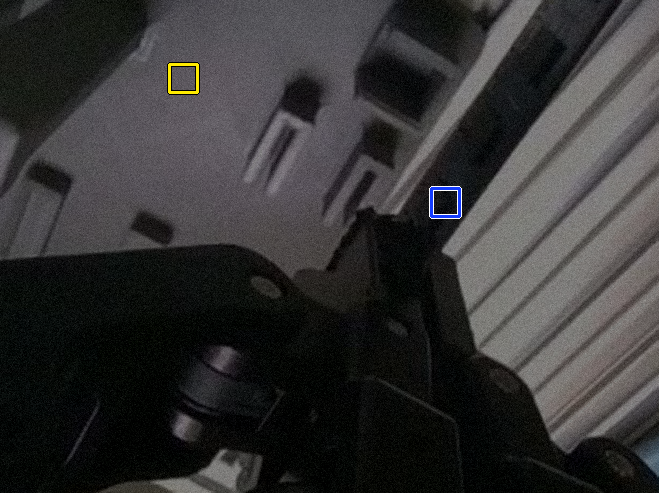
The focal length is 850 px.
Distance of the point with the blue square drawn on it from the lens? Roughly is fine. 15 centimeters.
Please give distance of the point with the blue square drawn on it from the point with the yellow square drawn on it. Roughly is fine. 21 centimeters.
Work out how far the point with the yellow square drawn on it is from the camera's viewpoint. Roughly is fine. 34 centimeters.
